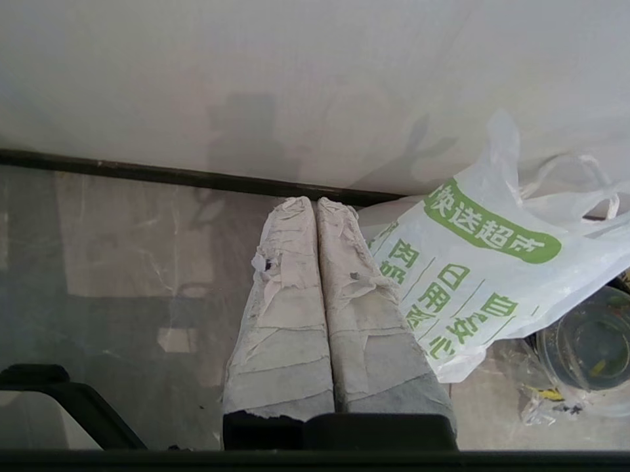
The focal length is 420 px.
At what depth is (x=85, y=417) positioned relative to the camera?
0.397 meters

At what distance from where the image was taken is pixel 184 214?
67.0 centimetres

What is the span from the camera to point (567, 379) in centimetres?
64.3

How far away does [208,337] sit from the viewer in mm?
629

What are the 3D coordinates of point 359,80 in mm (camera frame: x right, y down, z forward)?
(40, -143, 394)

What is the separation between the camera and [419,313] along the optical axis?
16.81 inches

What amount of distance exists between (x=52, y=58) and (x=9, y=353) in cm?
46.0

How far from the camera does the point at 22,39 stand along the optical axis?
0.363 m

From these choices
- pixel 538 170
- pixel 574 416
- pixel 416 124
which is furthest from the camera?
pixel 574 416

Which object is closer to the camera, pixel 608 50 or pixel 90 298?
pixel 608 50

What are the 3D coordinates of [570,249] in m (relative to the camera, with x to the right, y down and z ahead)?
(0.205, 0.011, 0.358)

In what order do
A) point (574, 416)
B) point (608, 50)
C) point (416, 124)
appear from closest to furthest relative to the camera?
point (608, 50) → point (416, 124) → point (574, 416)

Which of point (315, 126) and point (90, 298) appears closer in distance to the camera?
point (315, 126)

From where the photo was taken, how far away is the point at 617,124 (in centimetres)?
43.7

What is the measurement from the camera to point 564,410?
648 millimetres

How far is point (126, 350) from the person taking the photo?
615mm

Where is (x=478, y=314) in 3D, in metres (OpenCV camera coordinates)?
(0.150, 0.073, 0.406)

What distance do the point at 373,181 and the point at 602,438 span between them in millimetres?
499

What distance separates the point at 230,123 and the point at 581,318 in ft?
1.893

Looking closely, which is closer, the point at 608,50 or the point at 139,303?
the point at 608,50

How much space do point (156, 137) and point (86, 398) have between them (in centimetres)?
33.1

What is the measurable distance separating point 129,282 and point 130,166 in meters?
0.187

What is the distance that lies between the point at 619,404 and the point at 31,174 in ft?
3.229
